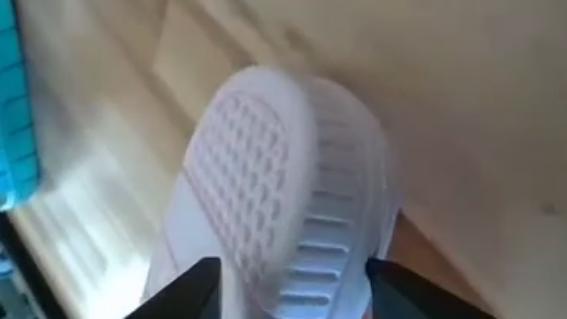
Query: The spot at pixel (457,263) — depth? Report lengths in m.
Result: Roughly 0.132 m
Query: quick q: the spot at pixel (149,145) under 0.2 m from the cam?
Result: No
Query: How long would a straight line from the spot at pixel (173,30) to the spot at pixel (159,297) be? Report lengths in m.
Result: Roughly 0.134 m
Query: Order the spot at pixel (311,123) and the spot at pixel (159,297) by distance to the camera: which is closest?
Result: The spot at pixel (159,297)
